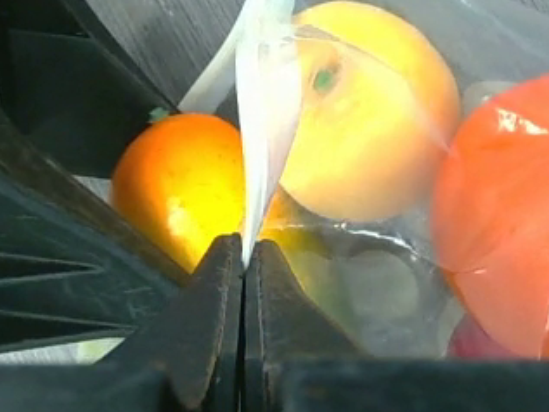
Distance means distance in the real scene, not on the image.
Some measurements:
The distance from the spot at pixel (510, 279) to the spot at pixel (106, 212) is 112 mm.
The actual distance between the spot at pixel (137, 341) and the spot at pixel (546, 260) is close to 135 mm.
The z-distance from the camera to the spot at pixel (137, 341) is 89 mm.
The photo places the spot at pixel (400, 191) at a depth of 194 mm.
